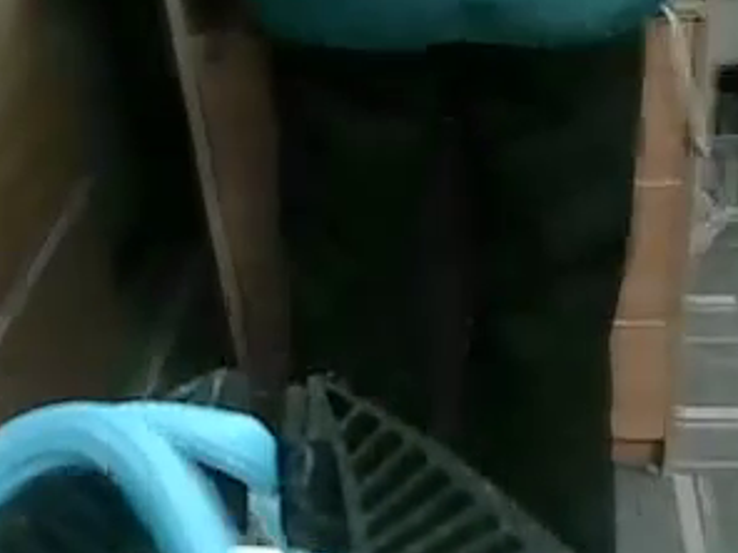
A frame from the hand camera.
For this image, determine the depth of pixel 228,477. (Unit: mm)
Its depth is about 123 mm.
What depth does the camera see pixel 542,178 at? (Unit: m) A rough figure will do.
Somewhere near 0.94 m.
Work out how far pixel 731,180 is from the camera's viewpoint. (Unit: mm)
The camera is 2004 mm from pixel 731,180.
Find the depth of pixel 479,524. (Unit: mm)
Roughly 108 mm.
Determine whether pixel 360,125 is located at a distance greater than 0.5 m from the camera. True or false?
True.
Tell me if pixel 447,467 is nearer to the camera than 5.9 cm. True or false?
False.
